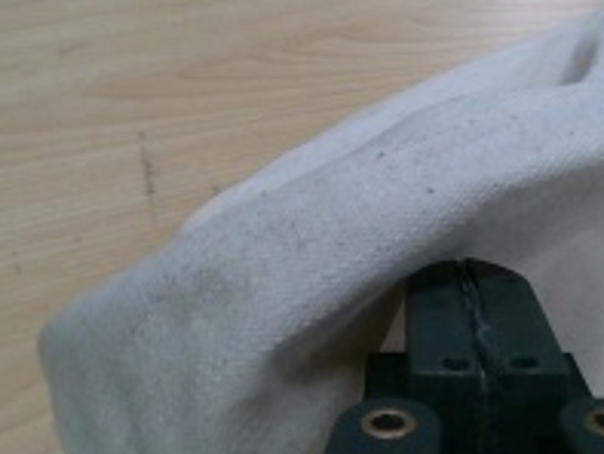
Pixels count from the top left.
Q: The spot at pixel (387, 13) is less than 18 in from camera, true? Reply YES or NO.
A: YES
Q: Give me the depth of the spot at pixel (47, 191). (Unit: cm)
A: Estimated at 23.0 cm.
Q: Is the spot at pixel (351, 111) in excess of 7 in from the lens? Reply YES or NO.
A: YES
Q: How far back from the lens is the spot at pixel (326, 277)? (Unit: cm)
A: About 10.3 cm from the camera.
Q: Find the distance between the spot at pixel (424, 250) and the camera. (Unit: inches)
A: Estimated at 4.2 in.
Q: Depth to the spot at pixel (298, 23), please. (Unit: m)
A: The spot at pixel (298, 23) sits about 0.271 m away.
